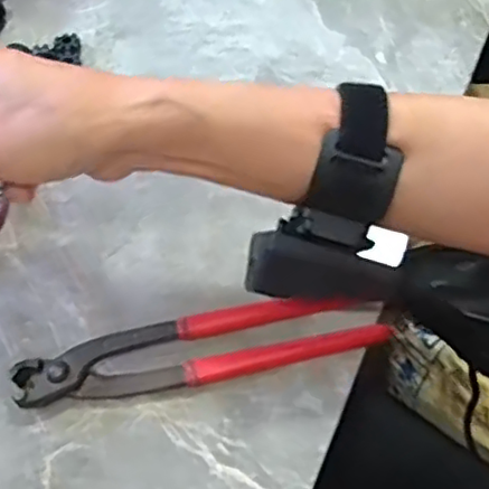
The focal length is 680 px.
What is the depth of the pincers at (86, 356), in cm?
37.1
